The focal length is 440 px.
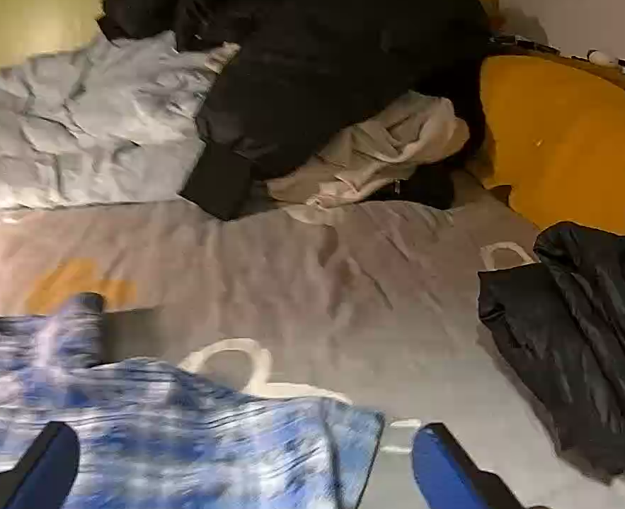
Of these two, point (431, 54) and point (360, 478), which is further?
point (431, 54)

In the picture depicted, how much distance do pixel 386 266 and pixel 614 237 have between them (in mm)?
235

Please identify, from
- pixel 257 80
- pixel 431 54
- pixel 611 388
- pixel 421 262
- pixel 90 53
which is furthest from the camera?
pixel 90 53

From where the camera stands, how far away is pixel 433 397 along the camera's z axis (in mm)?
281

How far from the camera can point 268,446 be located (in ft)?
0.761

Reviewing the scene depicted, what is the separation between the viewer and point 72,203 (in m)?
0.562

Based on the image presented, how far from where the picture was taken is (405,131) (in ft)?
2.002

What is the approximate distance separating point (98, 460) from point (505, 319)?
10.45 inches

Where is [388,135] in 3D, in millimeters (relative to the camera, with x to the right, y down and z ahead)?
(110, -168, 595)

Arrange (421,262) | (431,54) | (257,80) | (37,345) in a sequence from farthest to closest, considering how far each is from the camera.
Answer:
(431,54) → (257,80) → (421,262) → (37,345)

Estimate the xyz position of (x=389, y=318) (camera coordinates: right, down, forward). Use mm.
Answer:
(66, 53, 362)

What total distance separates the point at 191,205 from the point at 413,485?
1.520 feet

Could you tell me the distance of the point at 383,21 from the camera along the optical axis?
57.1 centimetres

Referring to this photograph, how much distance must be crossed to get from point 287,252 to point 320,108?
0.205 meters

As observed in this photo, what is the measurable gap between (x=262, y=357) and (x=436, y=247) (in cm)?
26.1

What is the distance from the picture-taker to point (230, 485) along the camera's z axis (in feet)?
0.687

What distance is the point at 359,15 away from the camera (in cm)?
55.9

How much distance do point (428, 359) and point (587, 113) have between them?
1.356 ft

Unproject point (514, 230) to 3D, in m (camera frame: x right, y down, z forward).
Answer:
(0.275, -0.039, 0.546)

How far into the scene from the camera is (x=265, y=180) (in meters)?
0.551

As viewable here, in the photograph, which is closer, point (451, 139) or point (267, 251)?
point (267, 251)

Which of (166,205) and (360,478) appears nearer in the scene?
(360,478)

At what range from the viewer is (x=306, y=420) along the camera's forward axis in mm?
243
